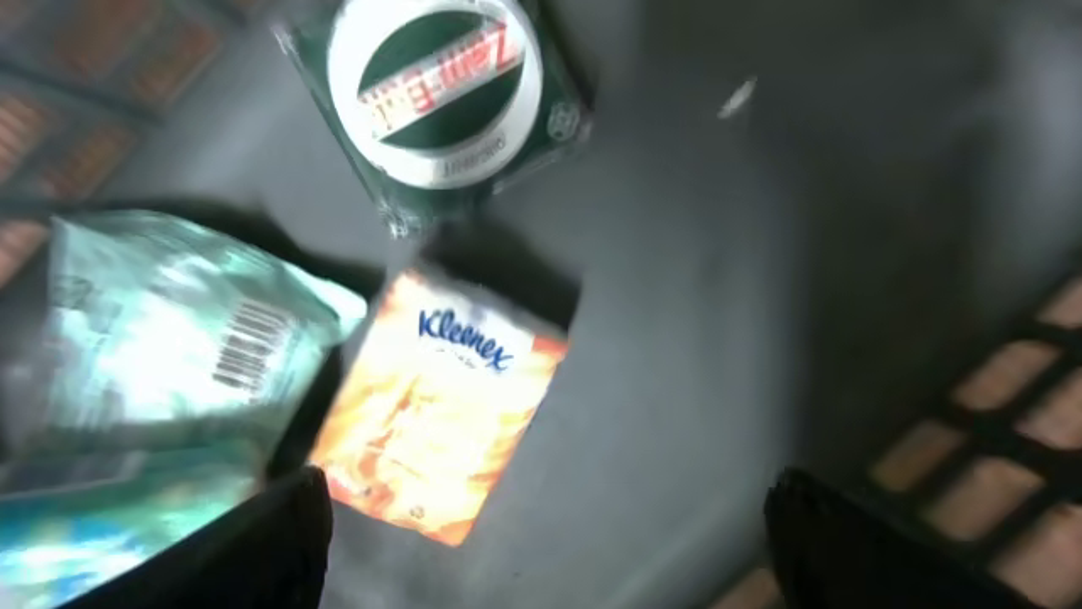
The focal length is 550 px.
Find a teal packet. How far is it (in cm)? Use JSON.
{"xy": [161, 362], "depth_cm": 14.7}
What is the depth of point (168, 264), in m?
0.148
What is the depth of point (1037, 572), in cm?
12.7
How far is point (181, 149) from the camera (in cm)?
16.0
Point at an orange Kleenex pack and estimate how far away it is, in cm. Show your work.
Location: (442, 406)
Edges: (376, 518), (489, 291)
Apparent size = √((489 - 376)² + (518 - 291)²) = 254 px
Actual size ≈ 7.6 cm
Distance = focal length · actual size / apparent size = 550 · 7.6 / 254 = 16.5 cm
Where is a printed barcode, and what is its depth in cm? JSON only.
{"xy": [251, 344], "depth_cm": 15.3}
